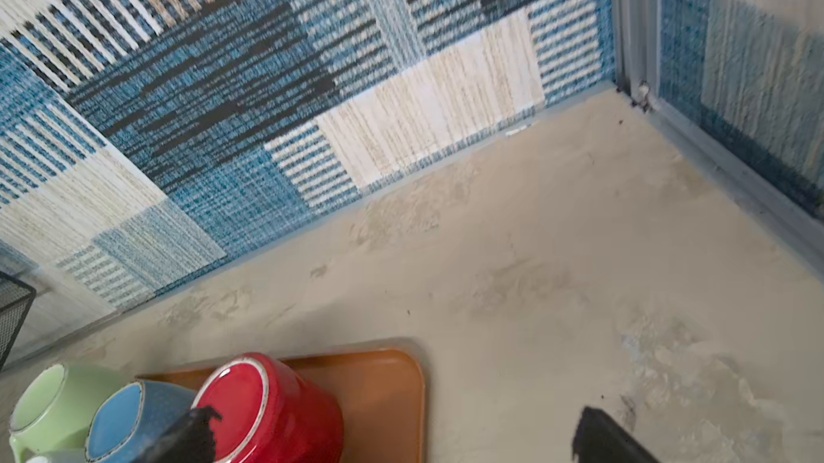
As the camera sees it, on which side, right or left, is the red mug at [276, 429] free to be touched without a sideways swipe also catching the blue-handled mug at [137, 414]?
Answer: Right.
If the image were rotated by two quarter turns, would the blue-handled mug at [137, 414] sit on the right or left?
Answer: Right.
